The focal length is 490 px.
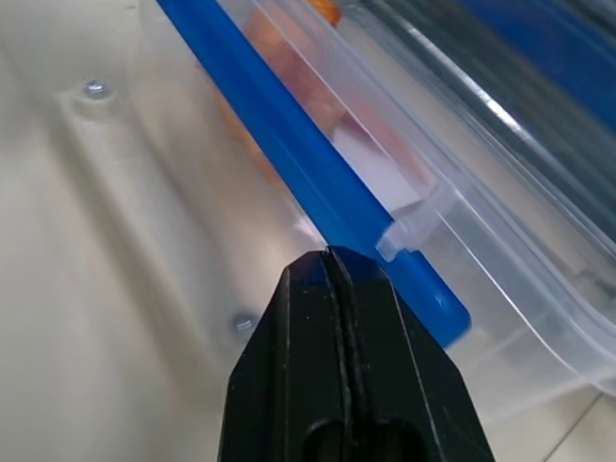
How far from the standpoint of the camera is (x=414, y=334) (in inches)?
2.71

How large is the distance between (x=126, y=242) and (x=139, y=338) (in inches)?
1.49

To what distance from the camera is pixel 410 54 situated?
0.28m

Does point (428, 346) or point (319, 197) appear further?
point (319, 197)

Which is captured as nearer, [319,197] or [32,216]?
[319,197]

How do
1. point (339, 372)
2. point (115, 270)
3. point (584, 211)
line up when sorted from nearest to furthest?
point (339, 372)
point (115, 270)
point (584, 211)

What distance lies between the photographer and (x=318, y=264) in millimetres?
87

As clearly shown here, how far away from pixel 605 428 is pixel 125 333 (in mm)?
177

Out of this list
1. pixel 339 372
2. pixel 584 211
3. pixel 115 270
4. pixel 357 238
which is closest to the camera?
pixel 339 372

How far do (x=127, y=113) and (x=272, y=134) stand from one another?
11.4cm

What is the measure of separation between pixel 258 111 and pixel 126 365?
88 mm

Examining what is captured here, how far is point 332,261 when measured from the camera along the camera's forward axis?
87mm

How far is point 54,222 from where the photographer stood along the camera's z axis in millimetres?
175

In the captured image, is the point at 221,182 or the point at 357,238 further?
the point at 221,182

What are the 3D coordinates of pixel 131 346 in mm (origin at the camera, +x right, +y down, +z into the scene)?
(-57, 37, 155)

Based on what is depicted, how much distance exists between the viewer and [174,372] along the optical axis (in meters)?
0.15

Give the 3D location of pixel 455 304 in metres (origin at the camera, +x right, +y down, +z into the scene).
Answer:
(0.031, 0.016, 0.104)

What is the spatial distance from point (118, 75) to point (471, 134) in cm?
18.0

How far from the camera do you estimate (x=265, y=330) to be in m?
0.07

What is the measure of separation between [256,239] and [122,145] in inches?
2.75

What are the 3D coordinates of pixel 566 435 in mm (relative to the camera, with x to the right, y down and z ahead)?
(94, 74, 177)

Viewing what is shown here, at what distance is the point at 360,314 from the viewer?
0.226 ft

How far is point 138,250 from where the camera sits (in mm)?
175
